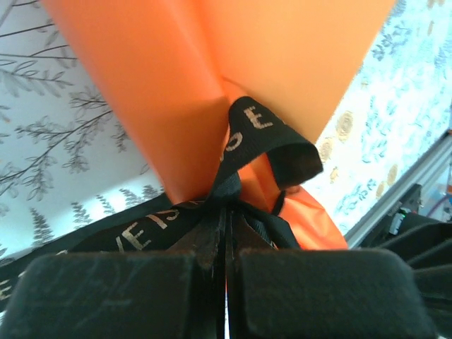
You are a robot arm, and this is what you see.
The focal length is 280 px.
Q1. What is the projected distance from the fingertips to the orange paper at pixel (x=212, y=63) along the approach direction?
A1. 1.4 centimetres

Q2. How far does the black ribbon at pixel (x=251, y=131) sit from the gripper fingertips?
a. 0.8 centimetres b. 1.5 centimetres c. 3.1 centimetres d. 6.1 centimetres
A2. d

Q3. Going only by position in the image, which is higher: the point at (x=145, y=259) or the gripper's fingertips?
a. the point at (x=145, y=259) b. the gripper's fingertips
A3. b

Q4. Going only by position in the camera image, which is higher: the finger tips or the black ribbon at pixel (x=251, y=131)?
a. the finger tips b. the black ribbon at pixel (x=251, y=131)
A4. b

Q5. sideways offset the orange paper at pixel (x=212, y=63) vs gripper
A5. left: 0.6 centimetres

